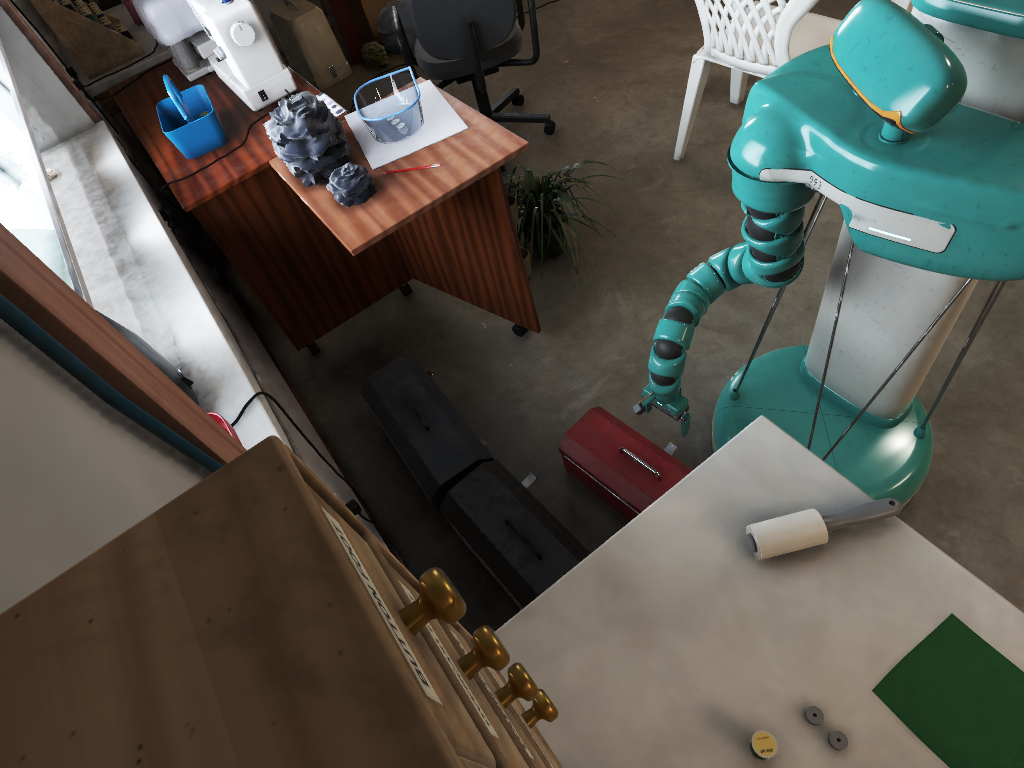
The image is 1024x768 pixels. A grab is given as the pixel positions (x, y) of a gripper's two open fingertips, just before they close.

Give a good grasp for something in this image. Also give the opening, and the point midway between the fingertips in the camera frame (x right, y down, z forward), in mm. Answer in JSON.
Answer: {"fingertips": [[745, 729], [777, 764]], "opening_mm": 50, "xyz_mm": [316, 459, 780]}

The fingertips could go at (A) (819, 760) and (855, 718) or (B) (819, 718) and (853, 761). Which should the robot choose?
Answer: A

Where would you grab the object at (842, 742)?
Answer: [[813, 734], [863, 747]]

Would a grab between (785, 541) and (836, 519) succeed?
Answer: No

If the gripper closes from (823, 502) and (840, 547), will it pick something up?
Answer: Yes

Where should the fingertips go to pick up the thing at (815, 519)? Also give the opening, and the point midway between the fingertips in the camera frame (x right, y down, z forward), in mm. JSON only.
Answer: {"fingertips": [[797, 505], [825, 556]], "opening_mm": 84, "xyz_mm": [446, 218, 918]}

